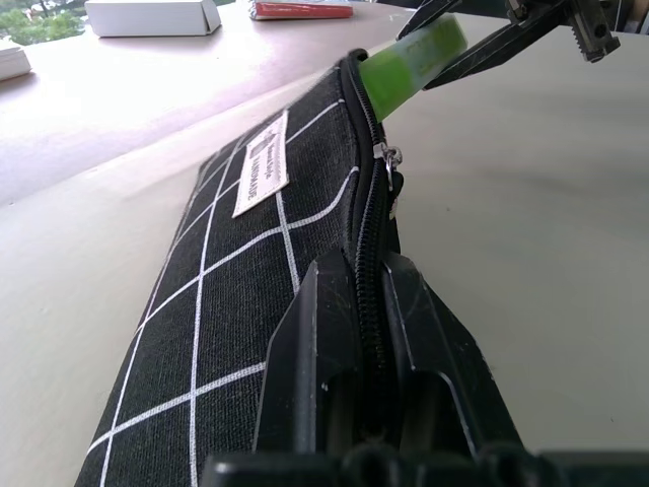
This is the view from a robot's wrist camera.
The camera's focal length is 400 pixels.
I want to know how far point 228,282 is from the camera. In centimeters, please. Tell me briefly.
Looking through the camera, point 228,282 is about 13.1 cm away.
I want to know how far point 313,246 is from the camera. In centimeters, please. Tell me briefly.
Looking through the camera, point 313,246 is about 11.4 cm away.
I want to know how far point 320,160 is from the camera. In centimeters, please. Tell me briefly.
Looking through the camera, point 320,160 is about 13.5 cm away.
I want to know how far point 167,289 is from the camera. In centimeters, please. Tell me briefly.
Looking through the camera, point 167,289 is about 15.7 cm away.
